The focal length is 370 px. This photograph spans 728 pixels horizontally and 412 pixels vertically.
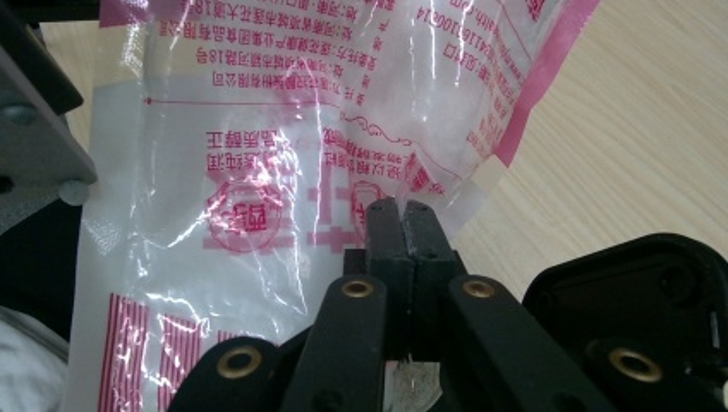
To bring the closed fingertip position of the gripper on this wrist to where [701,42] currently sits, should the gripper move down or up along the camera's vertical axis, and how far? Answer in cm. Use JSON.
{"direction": "up", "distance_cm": 14.3}

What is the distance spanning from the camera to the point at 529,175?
262 millimetres

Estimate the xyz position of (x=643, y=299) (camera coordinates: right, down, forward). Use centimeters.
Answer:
(5.8, 2.0, 7.7)

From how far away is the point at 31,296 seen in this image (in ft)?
0.969

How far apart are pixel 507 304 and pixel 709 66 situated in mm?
367

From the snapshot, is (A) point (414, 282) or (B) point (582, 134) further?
(B) point (582, 134)

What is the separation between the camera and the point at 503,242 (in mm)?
243

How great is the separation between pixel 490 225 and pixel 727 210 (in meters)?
0.160

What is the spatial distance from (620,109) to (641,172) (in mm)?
55

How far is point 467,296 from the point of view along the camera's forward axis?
6.9cm

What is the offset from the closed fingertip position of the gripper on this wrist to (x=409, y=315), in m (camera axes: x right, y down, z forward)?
(0.001, 0.017, -0.031)

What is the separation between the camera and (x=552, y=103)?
0.286 m

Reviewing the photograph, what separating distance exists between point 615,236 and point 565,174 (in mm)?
51

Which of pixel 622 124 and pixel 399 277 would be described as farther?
pixel 622 124

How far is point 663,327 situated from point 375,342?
0.053 m

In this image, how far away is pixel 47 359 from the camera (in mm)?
241

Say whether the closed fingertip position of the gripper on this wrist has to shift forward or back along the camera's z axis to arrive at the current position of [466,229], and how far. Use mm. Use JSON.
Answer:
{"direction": "forward", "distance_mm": 134}

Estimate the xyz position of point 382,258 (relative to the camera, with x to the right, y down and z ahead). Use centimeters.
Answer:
(0.4, 1.2, 8.2)

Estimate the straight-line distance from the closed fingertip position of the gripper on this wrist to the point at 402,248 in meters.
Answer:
0.026

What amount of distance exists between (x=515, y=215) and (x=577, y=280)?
0.143 m

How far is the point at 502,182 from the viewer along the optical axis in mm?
260

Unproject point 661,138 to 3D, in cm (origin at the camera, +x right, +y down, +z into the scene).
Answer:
(22.0, -5.0, 27.2)

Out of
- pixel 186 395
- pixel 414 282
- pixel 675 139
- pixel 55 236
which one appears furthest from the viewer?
pixel 55 236

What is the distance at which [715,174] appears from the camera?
0.852 feet

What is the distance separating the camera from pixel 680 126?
0.906 ft

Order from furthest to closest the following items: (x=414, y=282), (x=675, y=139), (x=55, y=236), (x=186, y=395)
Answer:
(x=55, y=236) → (x=675, y=139) → (x=414, y=282) → (x=186, y=395)

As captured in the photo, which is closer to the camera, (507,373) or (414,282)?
(507,373)
